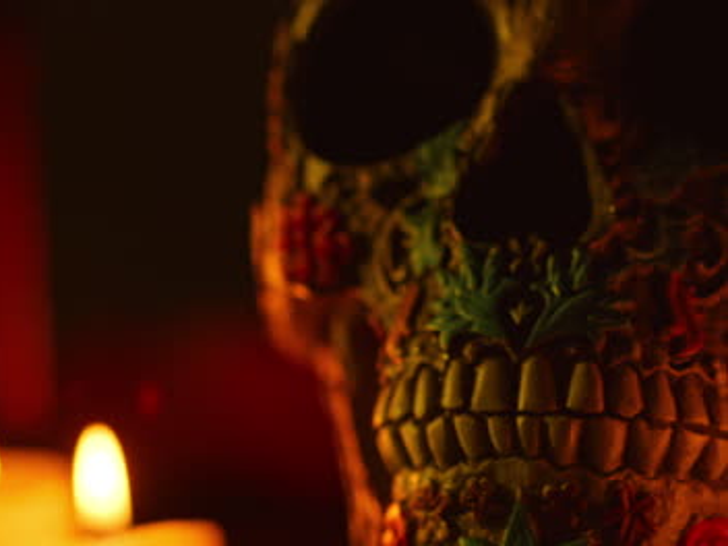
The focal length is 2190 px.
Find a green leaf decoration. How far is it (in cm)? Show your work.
Pixel: (474, 298)
Edges: (447, 346), (495, 251)
Apparent size = sqrt((495 - 447)^2 + (346 - 251)^2) = 106 px
True size ≈ 2.1 cm
Depth = focal length * true size / apparent size = 2190 * 2.1 / 106 = 43.4 cm
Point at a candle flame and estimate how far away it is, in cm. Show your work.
Pixel: (100, 482)
Edges: (96, 425), (106, 532)
Apparent size = sqrt((106 - 96)^2 + (532 - 425)^2) = 107 px
True size ≈ 2.4 cm
Depth = focal length * true size / apparent size = 2190 * 2.4 / 107 = 49.1 cm
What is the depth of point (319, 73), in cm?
48.8
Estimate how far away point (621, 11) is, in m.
0.431
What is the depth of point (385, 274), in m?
0.458
